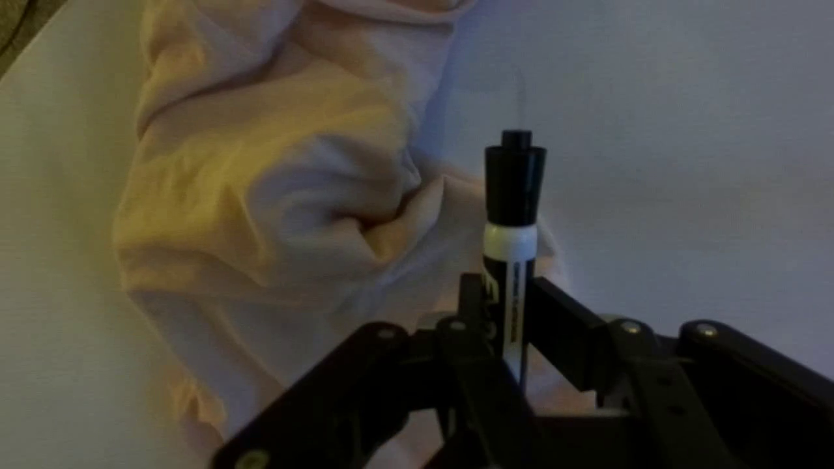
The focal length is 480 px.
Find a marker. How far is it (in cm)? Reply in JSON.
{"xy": [513, 158], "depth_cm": 13.4}
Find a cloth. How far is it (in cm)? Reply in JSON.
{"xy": [296, 230], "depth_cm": 17.0}
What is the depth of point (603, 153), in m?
0.193
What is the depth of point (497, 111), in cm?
19.9
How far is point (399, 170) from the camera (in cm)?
17.6
